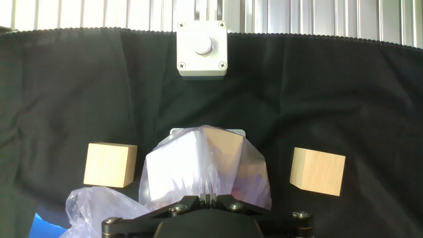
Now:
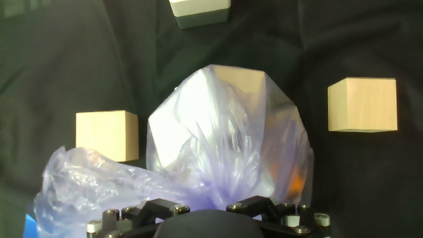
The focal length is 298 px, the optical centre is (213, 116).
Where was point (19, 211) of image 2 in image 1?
[30, 209]
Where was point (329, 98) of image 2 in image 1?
[294, 157]
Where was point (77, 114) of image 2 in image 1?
[90, 144]
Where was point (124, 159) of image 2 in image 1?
[122, 185]
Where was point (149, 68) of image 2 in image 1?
[153, 109]
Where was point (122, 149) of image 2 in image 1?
[122, 177]
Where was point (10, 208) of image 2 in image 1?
[23, 207]
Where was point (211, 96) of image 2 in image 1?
[197, 157]
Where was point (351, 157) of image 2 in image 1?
[304, 207]
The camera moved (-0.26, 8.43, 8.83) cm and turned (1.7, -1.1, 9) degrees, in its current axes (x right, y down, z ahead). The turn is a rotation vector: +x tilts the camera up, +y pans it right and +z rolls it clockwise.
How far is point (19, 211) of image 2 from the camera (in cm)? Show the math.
In image 1: (30, 209)
Lens distortion: small
With the camera's turn undone = (30, 209) rotated by (-1.7, 1.1, -9) degrees = (53, 245)
Disparity in x = 53 - 19 = 34 px
Pixels from centre = 53 - 213 = -160 px
Depth = (focal length · move right - pixels from centre · move ahead) / disparity = (298 · (-0.26) - (-160) · 8.83) / 34 = (-77.48 - (-1412.8)) / 34 = 1335.32 / 34 = 39.3 cm
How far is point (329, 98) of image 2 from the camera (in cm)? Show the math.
In image 1: (294, 157)
Lens distortion: small
With the camera's turn undone = (294, 157) rotated by (-1.7, 1.1, -9) degrees = (307, 152)
Disparity in y = 152 - 98 = 54 px
Pixels from centre = 152 - 116 = 36 px
Depth = (focal length · move down - pixels from centre · move ahead) / disparity = (298 · 8.43 - 36 · 8.83) / 54 = (2512.14 - 317.88) / 54 = 2194.26 / 54 = 40.6 cm
